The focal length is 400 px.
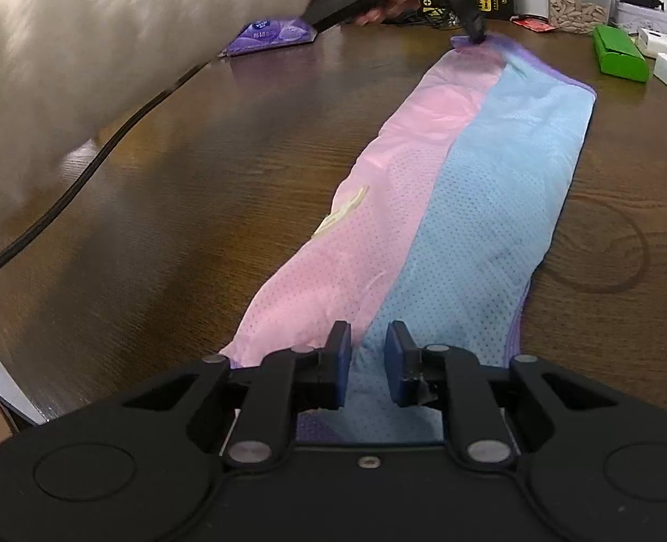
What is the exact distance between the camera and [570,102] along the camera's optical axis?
27.6 centimetres

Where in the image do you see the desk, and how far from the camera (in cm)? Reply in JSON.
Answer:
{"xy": [179, 156], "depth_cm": 32.8}

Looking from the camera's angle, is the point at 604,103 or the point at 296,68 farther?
the point at 296,68

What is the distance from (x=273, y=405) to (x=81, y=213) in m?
0.311

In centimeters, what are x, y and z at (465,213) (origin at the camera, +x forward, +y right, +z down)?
(20.1, 6.8, -2.9)

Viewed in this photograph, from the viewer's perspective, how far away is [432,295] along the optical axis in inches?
6.83

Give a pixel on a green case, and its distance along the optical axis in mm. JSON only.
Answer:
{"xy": [618, 55], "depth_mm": 312}

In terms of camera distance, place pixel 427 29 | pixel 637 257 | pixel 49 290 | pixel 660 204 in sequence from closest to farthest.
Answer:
pixel 637 257 → pixel 660 204 → pixel 49 290 → pixel 427 29

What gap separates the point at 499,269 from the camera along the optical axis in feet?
0.580

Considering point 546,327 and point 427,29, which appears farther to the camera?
point 427,29

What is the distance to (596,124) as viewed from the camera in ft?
0.863

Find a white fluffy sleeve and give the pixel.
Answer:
[70,31]

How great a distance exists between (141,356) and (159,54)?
0.173 m

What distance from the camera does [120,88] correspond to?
202 millimetres

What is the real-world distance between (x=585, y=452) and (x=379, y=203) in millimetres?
181

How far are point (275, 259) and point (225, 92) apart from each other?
0.995 feet

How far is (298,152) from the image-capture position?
0.293 metres

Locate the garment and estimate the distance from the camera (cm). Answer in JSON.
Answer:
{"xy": [477, 177], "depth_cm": 21.5}

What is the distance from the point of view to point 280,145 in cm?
30.4

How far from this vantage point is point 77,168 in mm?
368

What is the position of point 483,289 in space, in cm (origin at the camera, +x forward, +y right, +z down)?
(17.1, 6.6, 0.9)
